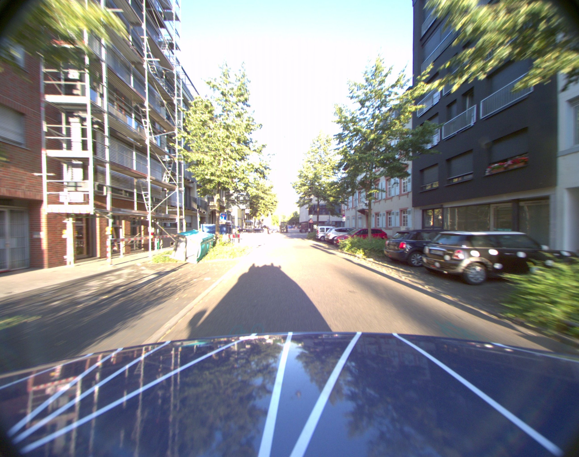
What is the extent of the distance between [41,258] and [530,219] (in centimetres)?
2190

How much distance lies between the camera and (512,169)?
9466 millimetres

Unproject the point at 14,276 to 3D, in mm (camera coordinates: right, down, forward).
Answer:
(-9748, 1619, 7167)

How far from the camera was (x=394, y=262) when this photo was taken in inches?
361

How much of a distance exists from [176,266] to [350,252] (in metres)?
9.31

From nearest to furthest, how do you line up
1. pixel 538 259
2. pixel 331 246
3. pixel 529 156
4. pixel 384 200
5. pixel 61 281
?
pixel 538 259 < pixel 61 281 < pixel 529 156 < pixel 331 246 < pixel 384 200

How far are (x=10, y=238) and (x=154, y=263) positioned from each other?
15.0 ft

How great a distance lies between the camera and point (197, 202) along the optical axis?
72.6ft

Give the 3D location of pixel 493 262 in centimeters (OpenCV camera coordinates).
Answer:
(518, 82, 520)

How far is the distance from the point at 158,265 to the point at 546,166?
673 inches

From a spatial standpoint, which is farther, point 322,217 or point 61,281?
point 322,217

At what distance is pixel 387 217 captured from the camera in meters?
21.2

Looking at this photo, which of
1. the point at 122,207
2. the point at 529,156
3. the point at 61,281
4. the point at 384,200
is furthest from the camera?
the point at 384,200

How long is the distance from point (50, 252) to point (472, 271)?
47.6 feet

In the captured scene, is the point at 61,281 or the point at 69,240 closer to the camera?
the point at 61,281

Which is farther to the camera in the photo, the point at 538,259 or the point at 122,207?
the point at 122,207

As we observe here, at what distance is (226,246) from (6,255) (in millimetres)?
8000

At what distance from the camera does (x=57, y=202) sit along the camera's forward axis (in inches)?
325

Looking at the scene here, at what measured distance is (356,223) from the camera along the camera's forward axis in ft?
96.5

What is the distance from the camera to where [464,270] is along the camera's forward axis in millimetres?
5167

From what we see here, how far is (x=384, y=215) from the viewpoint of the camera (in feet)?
71.1

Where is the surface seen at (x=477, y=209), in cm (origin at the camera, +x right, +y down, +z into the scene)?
(1115, -129, 1216)

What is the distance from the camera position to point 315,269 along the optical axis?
813 cm
